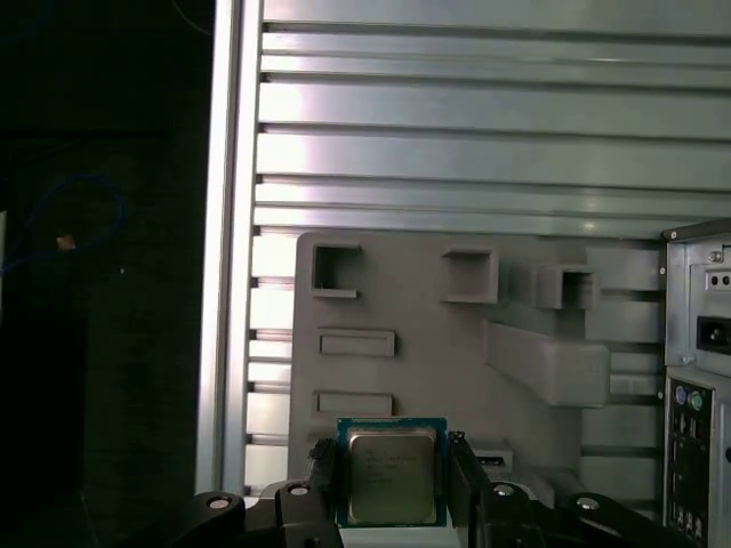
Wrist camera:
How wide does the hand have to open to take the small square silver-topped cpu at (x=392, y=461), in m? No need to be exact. The small square silver-topped cpu at (x=392, y=461): about 0.03 m.
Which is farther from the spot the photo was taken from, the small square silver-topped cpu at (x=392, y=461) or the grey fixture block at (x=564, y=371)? The grey fixture block.
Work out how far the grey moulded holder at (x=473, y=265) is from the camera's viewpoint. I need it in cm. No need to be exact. About 34 cm.
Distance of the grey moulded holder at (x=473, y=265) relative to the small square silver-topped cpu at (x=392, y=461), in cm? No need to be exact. Straight line: 21 cm.
